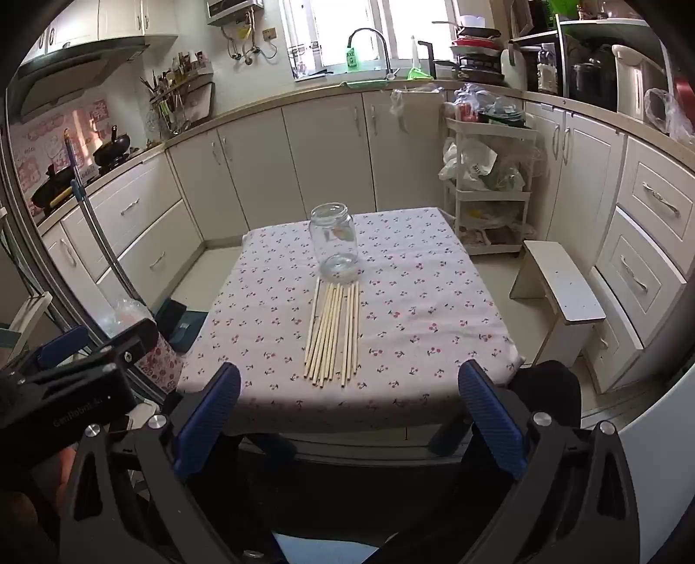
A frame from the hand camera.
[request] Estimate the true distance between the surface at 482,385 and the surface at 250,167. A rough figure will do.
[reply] 1425 mm
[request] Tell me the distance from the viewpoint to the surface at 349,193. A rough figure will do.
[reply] 1282 mm
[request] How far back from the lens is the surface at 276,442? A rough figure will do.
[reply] 578 mm
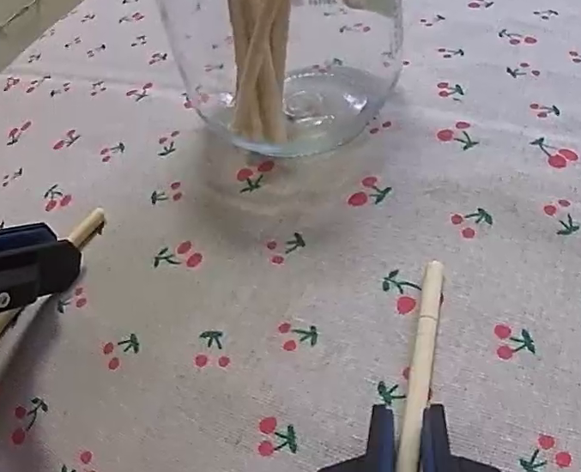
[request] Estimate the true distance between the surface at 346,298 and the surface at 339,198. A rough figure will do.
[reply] 40 mm
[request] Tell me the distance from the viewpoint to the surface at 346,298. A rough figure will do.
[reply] 155 mm
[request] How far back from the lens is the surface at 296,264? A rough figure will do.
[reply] 167 mm
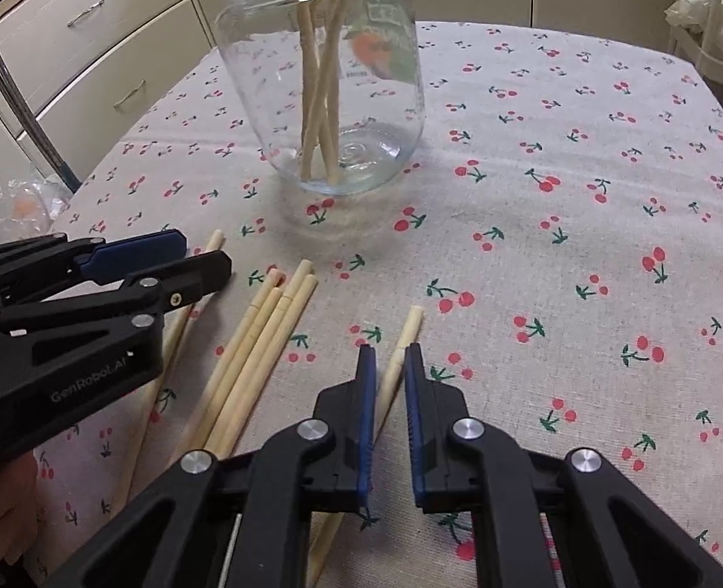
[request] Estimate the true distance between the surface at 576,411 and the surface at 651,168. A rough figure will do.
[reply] 141 mm
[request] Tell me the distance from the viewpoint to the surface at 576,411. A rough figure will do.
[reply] 109 mm
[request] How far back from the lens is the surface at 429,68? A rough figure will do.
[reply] 234 mm
